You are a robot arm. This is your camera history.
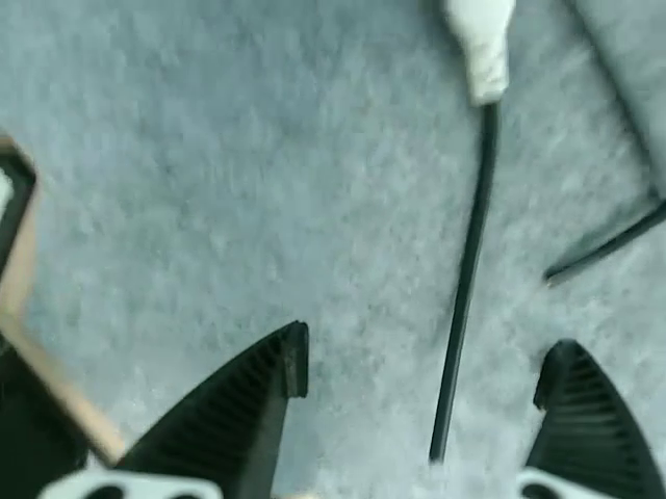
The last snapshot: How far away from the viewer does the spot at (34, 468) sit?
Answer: around 18.7 cm
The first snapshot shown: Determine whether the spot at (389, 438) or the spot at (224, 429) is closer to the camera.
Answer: the spot at (224, 429)
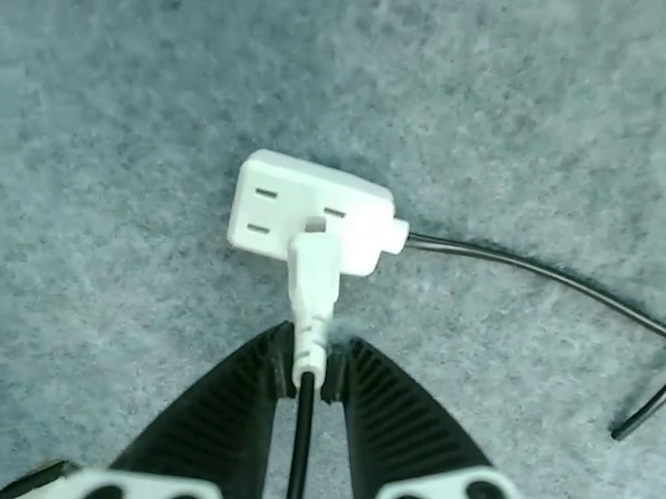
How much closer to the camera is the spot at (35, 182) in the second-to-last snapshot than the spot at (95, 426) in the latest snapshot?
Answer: 3.8 cm
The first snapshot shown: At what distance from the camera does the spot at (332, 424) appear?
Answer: around 19.4 cm
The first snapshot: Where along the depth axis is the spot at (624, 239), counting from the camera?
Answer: around 17.0 cm
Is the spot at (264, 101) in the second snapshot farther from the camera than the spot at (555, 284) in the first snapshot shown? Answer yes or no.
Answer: no
